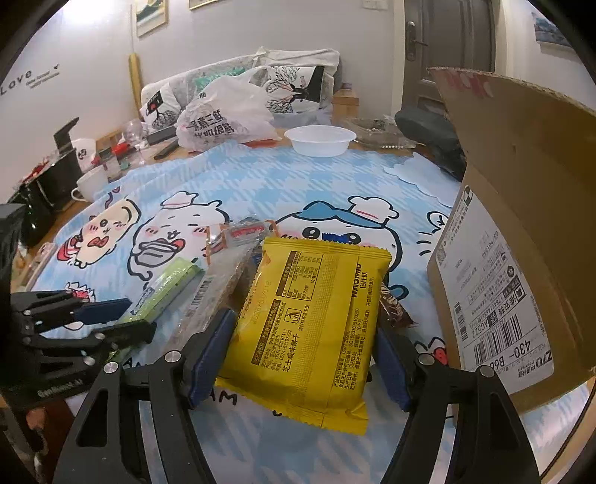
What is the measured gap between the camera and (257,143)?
1.530 ft

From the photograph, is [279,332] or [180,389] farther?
[279,332]

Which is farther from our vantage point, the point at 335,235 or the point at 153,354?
the point at 335,235

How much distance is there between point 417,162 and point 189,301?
1.420 feet

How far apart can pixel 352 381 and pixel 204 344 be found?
0.211 ft

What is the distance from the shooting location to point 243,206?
0.286 metres

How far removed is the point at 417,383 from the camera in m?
0.064

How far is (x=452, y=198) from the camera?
0.290 m

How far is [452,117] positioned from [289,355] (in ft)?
0.524

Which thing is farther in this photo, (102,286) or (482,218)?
(102,286)

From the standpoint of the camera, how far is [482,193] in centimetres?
10.3

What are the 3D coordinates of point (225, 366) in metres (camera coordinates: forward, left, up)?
(0.099, 0.035, -0.056)

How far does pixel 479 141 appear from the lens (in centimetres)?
8.1

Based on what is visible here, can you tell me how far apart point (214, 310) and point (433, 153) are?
441 millimetres

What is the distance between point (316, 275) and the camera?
0.118 metres

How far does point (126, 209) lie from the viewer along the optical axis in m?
0.295

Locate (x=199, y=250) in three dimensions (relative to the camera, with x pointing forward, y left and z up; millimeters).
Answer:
(229, 104, 4)

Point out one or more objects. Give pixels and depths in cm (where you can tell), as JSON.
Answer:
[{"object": "cardboard box", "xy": [522, 238]}, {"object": "yellow biscuit pack", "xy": [309, 328], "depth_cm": 10.3}]
